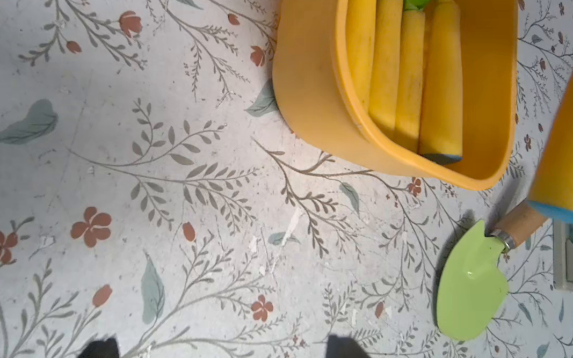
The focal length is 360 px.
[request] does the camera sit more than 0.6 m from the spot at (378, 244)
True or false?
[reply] False.
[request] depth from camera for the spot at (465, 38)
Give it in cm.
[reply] 28.5 cm.
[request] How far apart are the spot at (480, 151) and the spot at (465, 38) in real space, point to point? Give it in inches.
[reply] 3.2 in.
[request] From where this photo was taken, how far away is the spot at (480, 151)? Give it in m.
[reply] 0.261 m.
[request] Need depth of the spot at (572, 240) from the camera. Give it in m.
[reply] 0.468 m.
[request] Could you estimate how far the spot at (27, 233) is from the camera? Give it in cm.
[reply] 13.2 cm.
